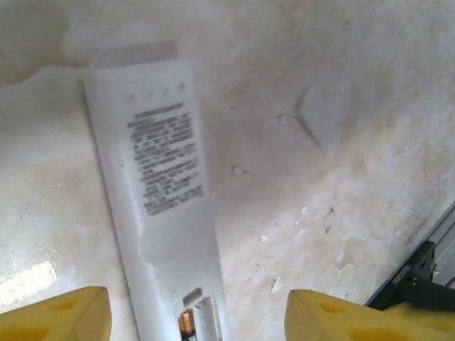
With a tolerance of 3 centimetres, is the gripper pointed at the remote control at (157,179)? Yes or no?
Yes.

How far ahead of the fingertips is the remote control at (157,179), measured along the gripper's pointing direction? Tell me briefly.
Estimated 6.8 centimetres.

